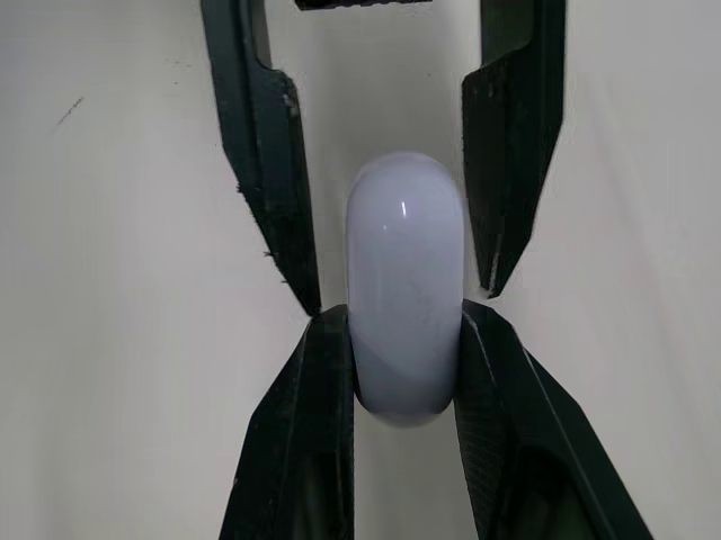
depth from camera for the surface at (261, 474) 2.3 inches
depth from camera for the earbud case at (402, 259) 2.9 inches
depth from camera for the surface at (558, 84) 3.1 inches
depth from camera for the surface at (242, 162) 3.2 inches
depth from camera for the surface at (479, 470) 2.8 inches
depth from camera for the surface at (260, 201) 3.3 inches
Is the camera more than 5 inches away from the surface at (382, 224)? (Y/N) N
